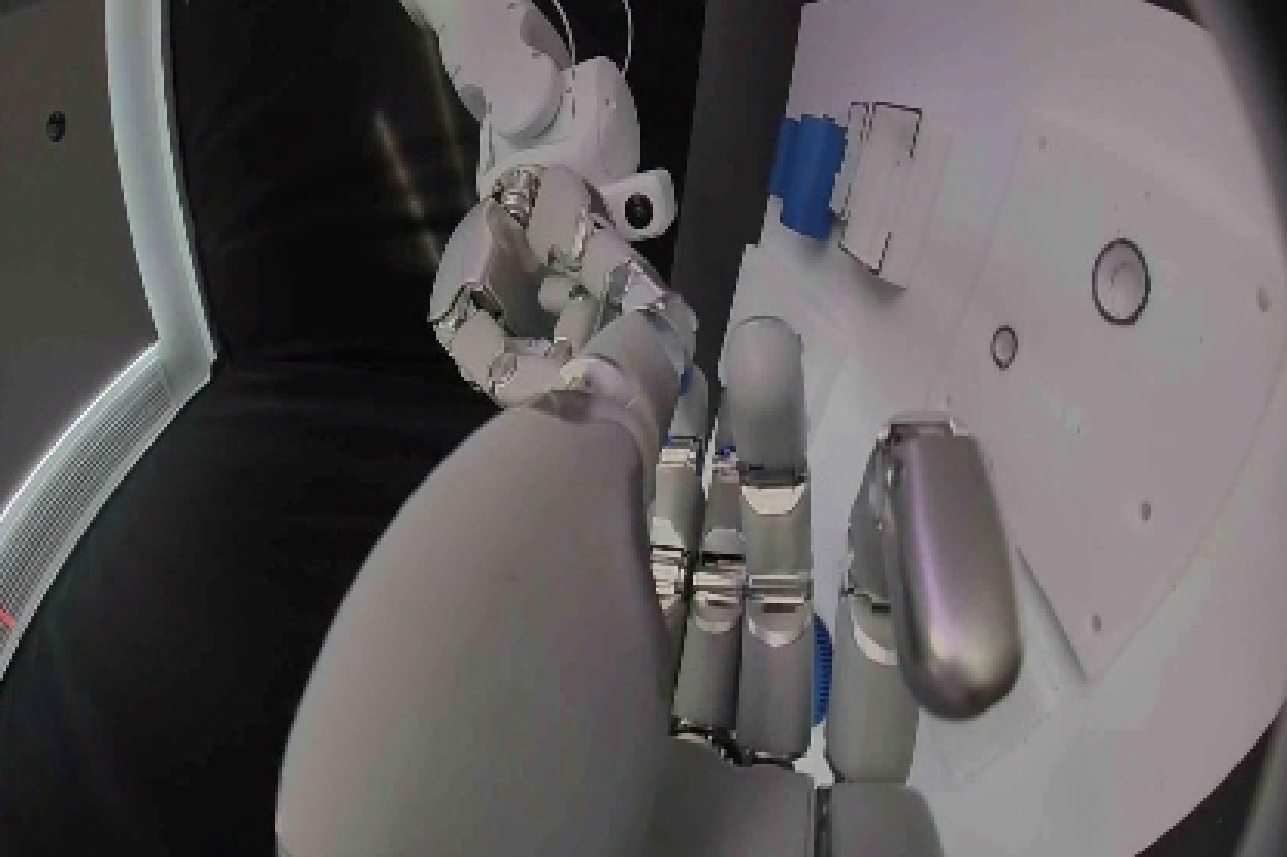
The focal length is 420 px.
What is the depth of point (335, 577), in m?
0.810
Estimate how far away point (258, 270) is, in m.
1.121
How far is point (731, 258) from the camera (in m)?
0.414
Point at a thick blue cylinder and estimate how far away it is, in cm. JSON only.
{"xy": [809, 168], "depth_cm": 20.4}
